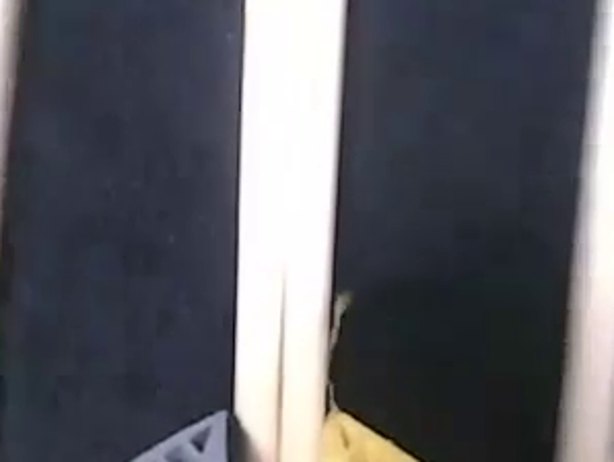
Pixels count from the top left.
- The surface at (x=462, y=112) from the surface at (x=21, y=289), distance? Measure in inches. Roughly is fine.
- I get 3 inches.
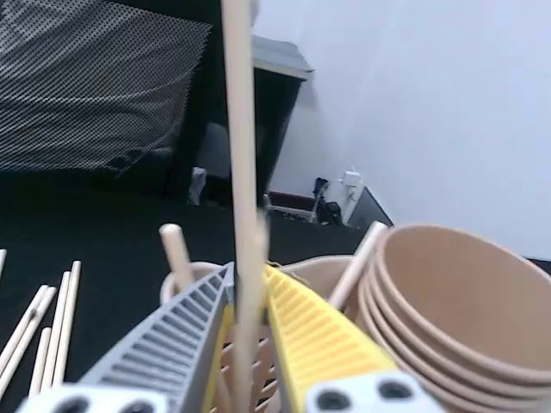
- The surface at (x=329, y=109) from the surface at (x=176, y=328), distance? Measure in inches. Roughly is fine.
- I get 59 inches.
